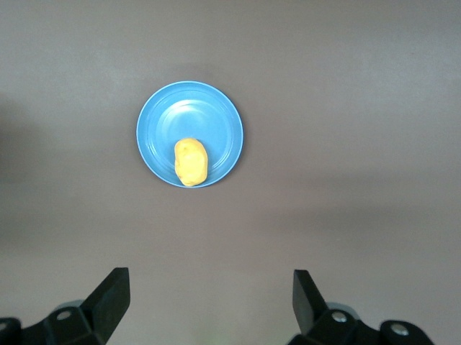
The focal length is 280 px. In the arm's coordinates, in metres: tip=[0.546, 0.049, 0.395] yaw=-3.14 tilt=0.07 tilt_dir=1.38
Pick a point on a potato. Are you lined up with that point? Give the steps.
Potato: at (191, 157)
Going straight down, the gripper lands at: (227, 169)
Error right in the picture ~ -0.063 m
Error up in the picture ~ 0.027 m
Picture right, in the arm's axes = (cos(yaw), sin(yaw)) = (cos(-3.14), sin(-3.14)) = (-1.000, -0.002)
Picture up, in the arm's axes = (-sin(yaw), cos(yaw)) = (0.002, -1.000)
Move = error right * picture right + error up * picture up = -0.063 * (-1.000, -0.002) + 0.027 * (0.002, -1.000) = (0.063, -0.027) m
Target = tip + move = (0.546, 0.049) + (0.063, -0.027) = (0.609, 0.022) m
Distance to move = sqrt(0.063**2 + (-0.027)**2) = 0.069 m
Lined up (within 0.02 m)? 0.069 >= 0.02, so no
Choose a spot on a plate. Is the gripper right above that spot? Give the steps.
Plate: at (186, 109)
Going straight down, the gripper lands at: (227, 169)
Error right in the picture ~ -0.078 m
Error up in the picture ~ 0.114 m
Picture right, in the arm's axes = (cos(yaw), sin(yaw)) = (cos(-3.14), sin(-3.14)) = (-1.000, -0.002)
Picture up, in the arm's axes = (-sin(yaw), cos(yaw)) = (0.002, -1.000)
Move = error right * picture right + error up * picture up = -0.078 * (-1.000, -0.002) + 0.114 * (0.002, -1.000) = (0.078, -0.114) m
Target = tip + move = (0.546, 0.049) + (0.078, -0.114) = (0.624, -0.065) m
Distance to move = sqrt(0.078**2 + (-0.114)**2) = 0.138 m
Lined up (within 0.02 m)? 0.138 >= 0.02, so no
